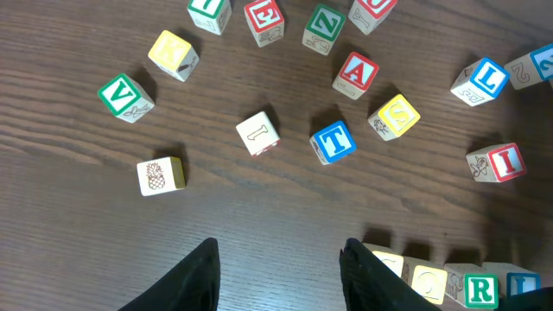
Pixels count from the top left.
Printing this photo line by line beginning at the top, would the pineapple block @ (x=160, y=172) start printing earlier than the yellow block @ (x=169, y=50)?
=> no
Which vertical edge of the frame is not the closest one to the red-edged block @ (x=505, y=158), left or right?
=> left
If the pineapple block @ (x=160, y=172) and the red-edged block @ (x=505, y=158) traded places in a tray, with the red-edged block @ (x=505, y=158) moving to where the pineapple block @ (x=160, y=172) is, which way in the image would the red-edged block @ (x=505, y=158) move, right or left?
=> left
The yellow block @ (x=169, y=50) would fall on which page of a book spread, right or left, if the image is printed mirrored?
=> right
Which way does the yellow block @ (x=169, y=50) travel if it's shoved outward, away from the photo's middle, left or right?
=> left
